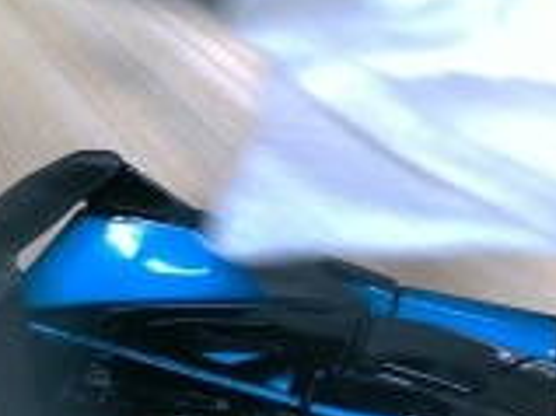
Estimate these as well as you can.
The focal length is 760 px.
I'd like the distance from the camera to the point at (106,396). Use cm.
About 10 centimeters from the camera.
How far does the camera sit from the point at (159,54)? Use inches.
It's about 8 inches away.
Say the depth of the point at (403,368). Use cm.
Roughly 9 centimeters.
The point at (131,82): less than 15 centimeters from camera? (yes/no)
No.
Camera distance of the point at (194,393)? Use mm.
The depth is 93 millimeters.
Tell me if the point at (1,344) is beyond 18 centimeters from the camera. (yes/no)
No.
